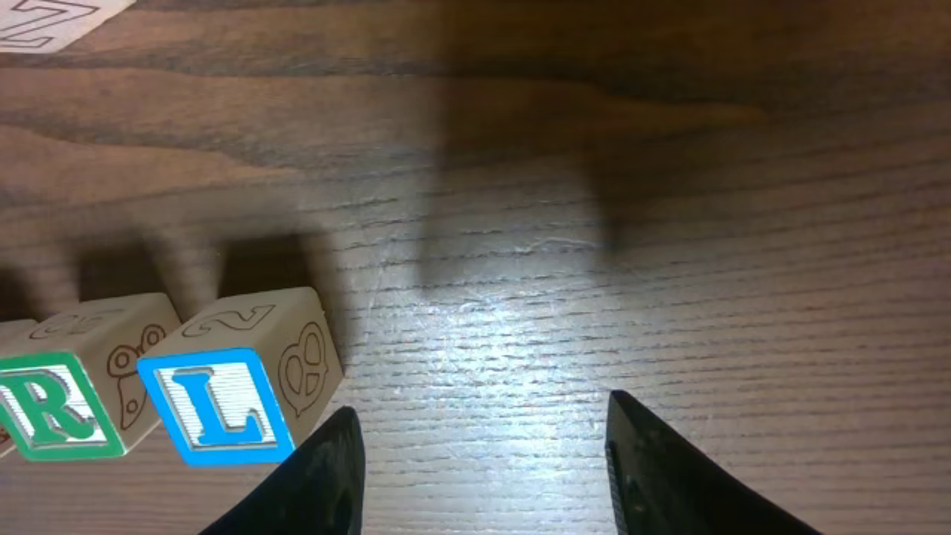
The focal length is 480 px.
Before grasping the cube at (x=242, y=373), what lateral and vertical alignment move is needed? 48 mm to the left, then 9 mm up
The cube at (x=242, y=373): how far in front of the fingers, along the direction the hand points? 10 mm
